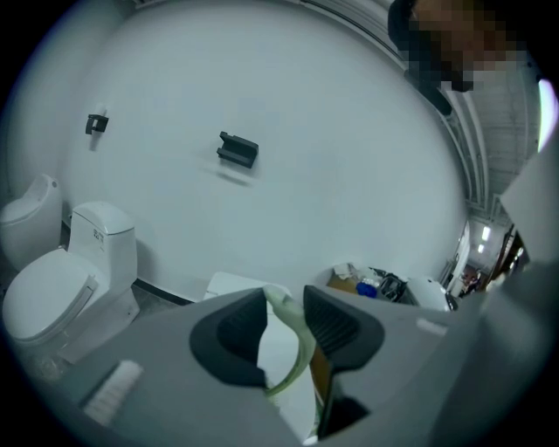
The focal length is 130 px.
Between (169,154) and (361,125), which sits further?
(361,125)

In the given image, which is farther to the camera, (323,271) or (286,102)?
(323,271)

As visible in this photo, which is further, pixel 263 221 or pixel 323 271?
pixel 323 271

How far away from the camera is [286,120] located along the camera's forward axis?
558 millimetres

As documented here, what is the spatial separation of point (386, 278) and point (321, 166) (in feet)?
2.394

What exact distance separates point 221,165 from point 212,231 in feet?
1.124

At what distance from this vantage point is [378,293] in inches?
21.69

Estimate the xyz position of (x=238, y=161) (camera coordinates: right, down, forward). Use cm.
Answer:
(-20.7, -28.6, 55.7)

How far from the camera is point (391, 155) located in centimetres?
69.4

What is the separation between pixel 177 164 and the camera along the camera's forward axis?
20.86 inches

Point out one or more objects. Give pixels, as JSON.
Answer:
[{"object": "brush", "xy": [300, 349]}]

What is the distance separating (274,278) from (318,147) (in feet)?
2.626

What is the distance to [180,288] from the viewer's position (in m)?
0.703

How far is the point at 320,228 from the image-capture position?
2.425 ft

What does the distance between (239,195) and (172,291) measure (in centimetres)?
82.8

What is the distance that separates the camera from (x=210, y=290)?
0.473 m

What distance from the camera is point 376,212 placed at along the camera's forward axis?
2.555ft

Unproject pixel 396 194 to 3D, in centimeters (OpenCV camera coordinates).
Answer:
(82.3, -21.6, 77.4)
